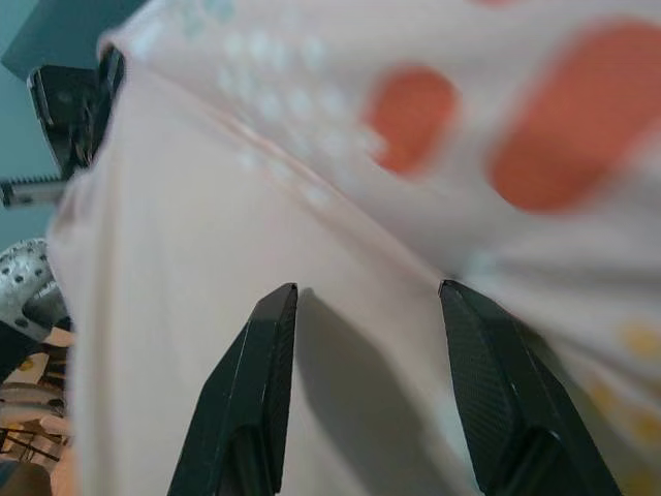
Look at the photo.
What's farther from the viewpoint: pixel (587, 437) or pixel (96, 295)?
pixel (96, 295)
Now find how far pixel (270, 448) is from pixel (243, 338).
about 0.021 metres
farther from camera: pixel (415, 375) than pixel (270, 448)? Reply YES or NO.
YES
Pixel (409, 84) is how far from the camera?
about 0.086 metres
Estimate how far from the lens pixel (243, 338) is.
about 0.082 metres
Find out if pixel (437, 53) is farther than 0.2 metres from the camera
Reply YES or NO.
NO
